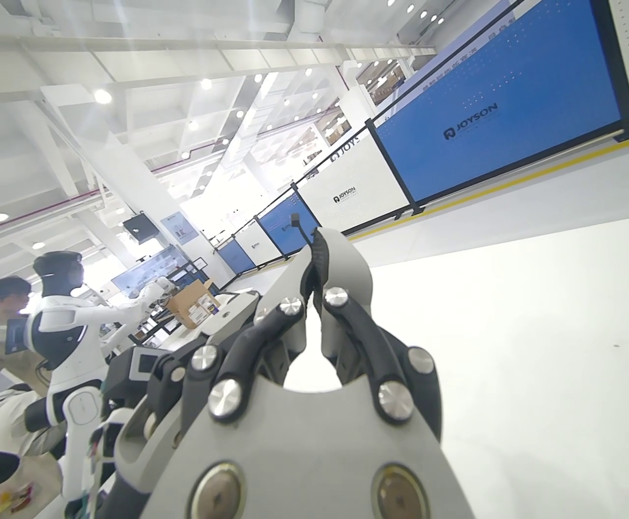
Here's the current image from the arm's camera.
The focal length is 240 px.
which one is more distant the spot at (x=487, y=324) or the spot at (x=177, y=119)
The spot at (x=177, y=119)
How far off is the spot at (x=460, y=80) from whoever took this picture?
1.65 m
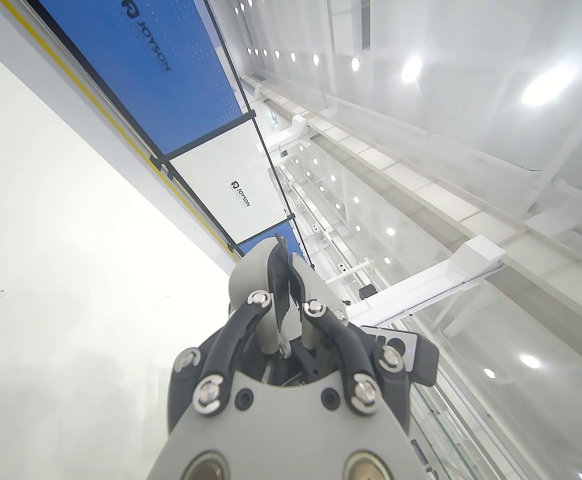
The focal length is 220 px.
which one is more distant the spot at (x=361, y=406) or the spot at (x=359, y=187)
The spot at (x=359, y=187)
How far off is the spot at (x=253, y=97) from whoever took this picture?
7.03 m
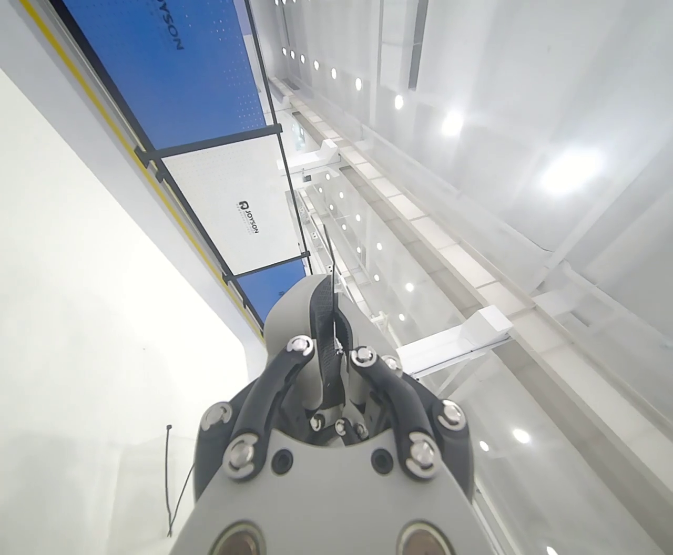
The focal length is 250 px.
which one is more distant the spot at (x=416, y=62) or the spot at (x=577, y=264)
The spot at (x=416, y=62)
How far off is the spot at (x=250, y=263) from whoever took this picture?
2.89 m
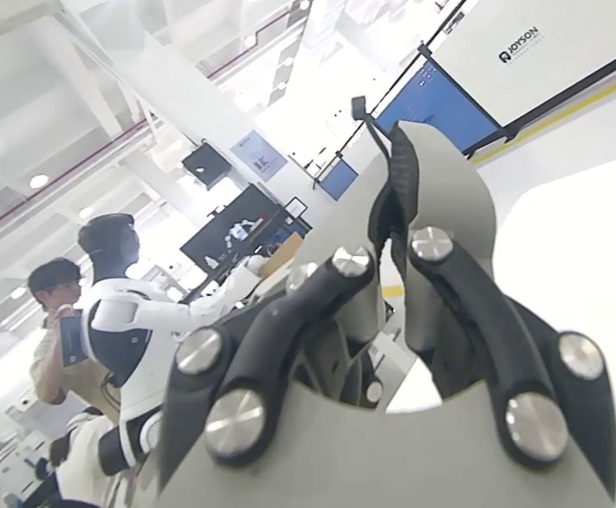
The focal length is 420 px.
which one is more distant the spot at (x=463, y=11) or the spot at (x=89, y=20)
The spot at (x=89, y=20)
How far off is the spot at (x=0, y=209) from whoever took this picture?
5.61 m
